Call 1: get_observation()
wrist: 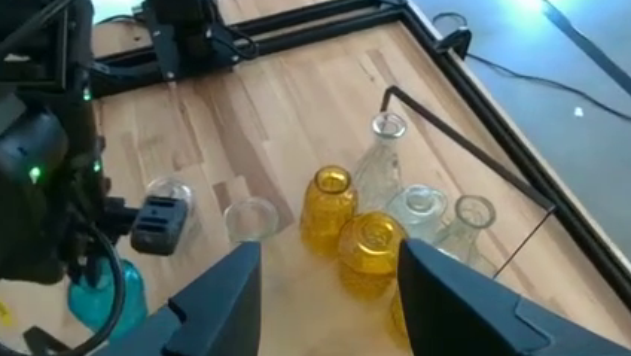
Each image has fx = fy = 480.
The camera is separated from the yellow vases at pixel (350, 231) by 47.5cm.
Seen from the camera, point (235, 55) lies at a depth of 77.6cm.
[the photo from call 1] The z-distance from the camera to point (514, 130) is 71.4cm.
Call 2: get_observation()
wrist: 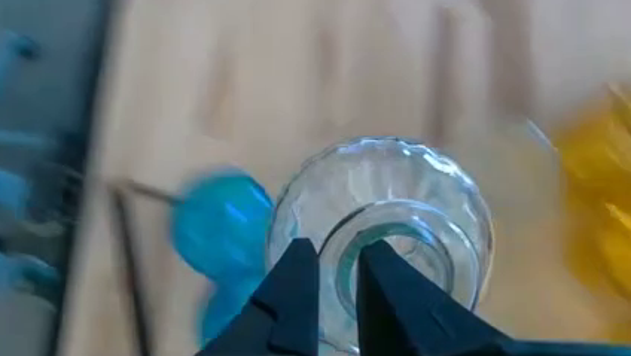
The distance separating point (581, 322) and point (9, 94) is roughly 164.9cm.
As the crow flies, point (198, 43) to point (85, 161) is 16.5cm.
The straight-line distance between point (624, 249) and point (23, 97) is 163.5cm.
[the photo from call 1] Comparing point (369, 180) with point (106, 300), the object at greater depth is point (369, 180).
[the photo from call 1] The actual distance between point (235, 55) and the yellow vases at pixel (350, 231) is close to 42.4cm.
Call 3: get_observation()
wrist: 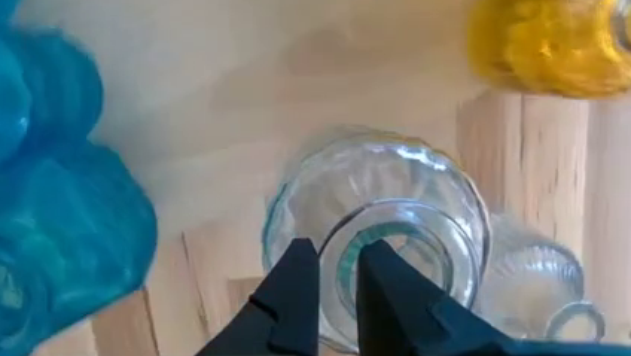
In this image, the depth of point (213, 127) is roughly 26.8cm.
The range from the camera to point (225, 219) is 32.7cm.
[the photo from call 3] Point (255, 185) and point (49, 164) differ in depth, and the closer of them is point (49, 164).
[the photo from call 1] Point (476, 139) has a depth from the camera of 71.9cm.
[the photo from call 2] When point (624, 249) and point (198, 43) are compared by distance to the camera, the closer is point (624, 249).
